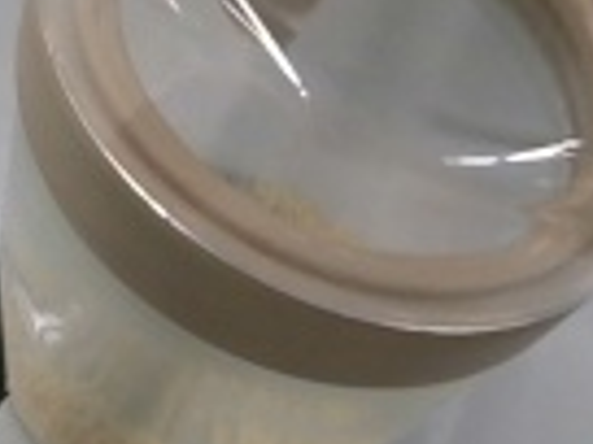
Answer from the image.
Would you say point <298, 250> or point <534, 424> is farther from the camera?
Point <534, 424>
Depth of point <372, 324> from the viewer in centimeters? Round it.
9 centimetres
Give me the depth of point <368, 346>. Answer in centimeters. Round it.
10 centimetres
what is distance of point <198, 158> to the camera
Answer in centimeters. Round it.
10 centimetres
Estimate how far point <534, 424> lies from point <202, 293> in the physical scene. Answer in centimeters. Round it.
13 centimetres
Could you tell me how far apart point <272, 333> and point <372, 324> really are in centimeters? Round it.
1 centimetre
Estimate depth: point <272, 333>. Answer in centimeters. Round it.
10 centimetres
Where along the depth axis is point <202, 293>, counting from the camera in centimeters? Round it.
10 centimetres
